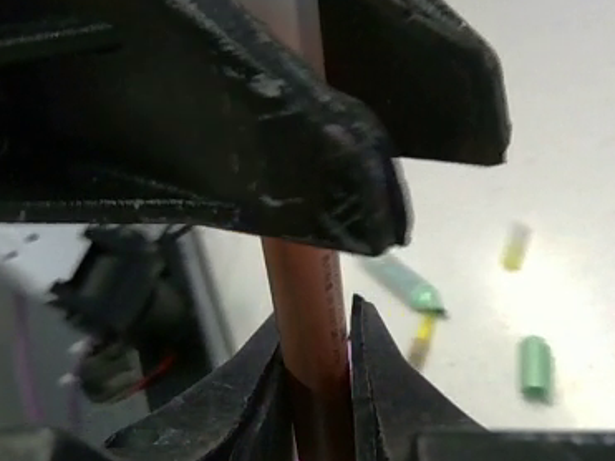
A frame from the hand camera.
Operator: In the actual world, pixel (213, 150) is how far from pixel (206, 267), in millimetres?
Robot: 593
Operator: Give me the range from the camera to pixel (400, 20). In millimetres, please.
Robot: 68
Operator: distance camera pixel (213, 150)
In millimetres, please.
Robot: 71
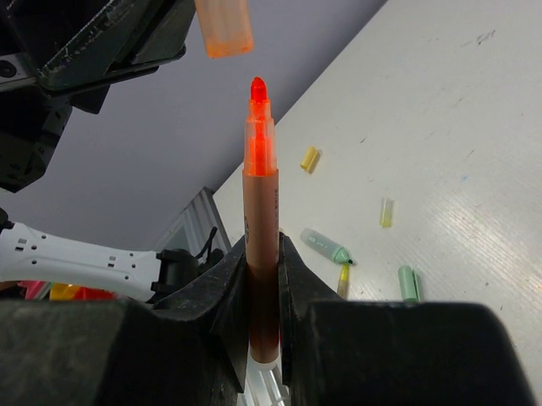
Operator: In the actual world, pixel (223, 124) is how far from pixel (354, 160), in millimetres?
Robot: 322
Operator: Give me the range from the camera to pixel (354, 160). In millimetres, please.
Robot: 531
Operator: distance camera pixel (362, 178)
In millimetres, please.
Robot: 506
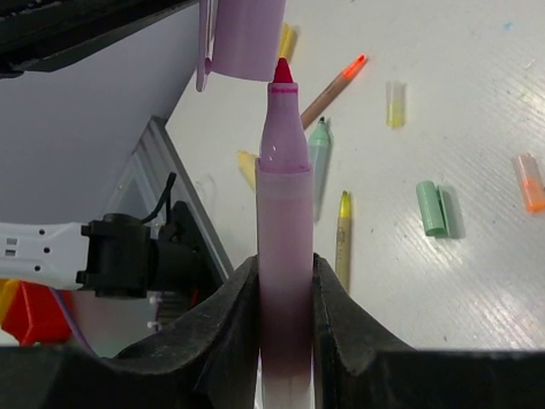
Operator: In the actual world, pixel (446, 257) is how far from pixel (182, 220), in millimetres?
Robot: 374
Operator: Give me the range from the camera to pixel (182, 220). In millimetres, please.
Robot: 611
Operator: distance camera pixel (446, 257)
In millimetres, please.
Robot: 333
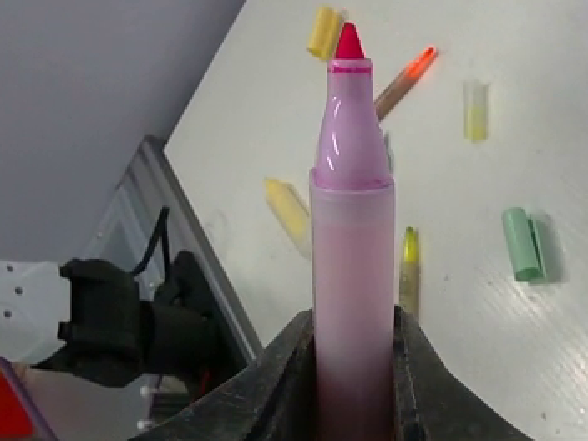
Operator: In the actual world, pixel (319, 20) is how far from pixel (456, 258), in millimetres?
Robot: 253
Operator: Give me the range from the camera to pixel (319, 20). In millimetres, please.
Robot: 558
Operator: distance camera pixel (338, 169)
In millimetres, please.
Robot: 107
